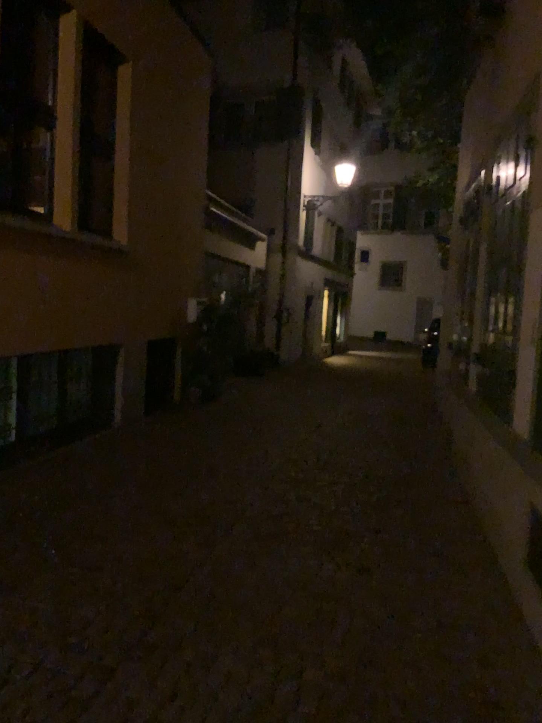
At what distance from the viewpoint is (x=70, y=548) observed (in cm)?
369

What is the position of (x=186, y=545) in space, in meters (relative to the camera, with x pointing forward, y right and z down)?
(3.90, -0.54, 1.23)

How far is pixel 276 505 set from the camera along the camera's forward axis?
4.77m

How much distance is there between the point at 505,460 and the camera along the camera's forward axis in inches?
154

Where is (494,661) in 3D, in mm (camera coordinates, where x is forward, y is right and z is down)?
(2744, 1013, 1389)

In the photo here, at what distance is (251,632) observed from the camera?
116 inches

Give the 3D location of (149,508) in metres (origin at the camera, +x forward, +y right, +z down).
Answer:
(4.47, -0.89, 1.14)

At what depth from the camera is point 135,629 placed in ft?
9.59

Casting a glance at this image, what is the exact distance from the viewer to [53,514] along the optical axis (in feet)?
13.6

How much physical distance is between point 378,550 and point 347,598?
72 cm

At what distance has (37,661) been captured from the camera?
2.61m

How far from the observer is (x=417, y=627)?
9.90ft

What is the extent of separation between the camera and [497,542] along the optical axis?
12.1ft

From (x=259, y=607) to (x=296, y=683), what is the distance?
0.64 meters
